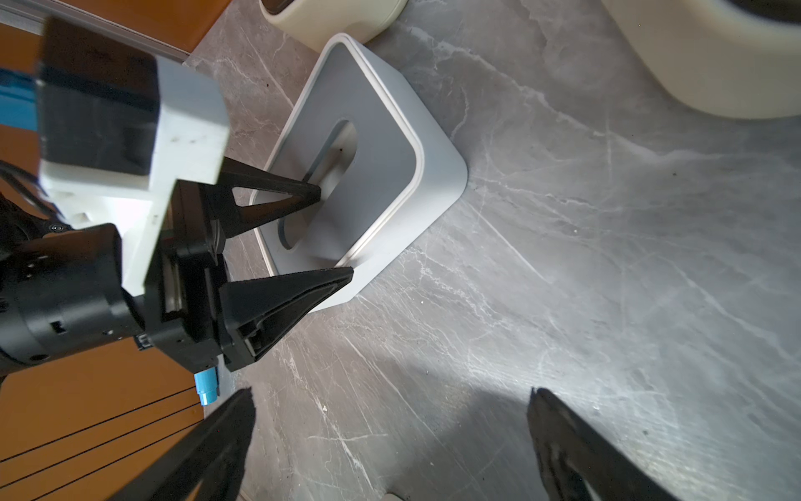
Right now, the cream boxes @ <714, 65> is 5.9 in from the gripper tips.
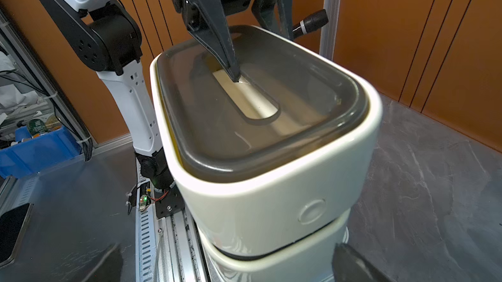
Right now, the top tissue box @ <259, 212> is 0.9 in from the gripper tips.
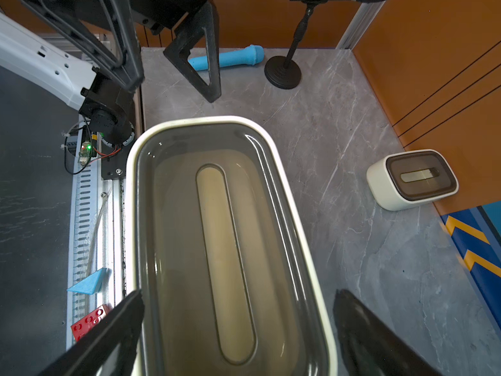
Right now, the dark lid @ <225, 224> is 2.5 in from the gripper tips.
